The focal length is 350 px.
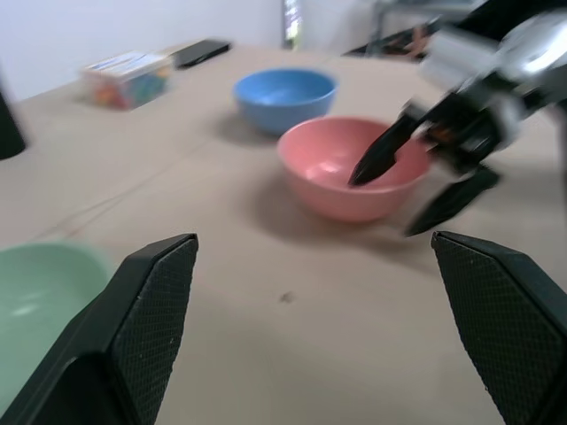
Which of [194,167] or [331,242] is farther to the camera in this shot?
[194,167]

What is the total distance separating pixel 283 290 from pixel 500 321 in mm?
199

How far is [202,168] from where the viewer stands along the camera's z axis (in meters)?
0.406

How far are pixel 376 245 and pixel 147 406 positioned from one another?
24.5 centimetres

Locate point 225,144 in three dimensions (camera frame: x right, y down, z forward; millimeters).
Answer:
(-74, -89, 447)

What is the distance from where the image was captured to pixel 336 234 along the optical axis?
30.2 cm

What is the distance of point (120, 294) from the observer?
65 millimetres

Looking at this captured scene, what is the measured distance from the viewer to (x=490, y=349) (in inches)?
2.97

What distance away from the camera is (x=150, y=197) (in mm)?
370

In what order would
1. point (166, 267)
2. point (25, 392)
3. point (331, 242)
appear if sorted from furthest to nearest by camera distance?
point (331, 242) > point (166, 267) > point (25, 392)

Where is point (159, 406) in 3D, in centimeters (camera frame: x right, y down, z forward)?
(-2.5, 3.9, 7.1)

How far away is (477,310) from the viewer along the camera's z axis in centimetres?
8.0

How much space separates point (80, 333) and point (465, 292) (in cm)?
8.3

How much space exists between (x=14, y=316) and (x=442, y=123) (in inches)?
13.33

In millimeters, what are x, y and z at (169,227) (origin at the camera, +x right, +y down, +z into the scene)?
(-107, 13, 328)

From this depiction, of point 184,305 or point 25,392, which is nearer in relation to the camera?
point 25,392

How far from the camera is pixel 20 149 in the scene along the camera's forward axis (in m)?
0.463

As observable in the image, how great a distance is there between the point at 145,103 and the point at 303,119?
11.85 inches

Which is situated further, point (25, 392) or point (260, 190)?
point (260, 190)

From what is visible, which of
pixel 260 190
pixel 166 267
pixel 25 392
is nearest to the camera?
pixel 25 392

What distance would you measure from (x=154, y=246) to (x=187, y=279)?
0.013 metres

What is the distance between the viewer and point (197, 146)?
450 mm

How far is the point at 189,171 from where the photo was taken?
403 mm
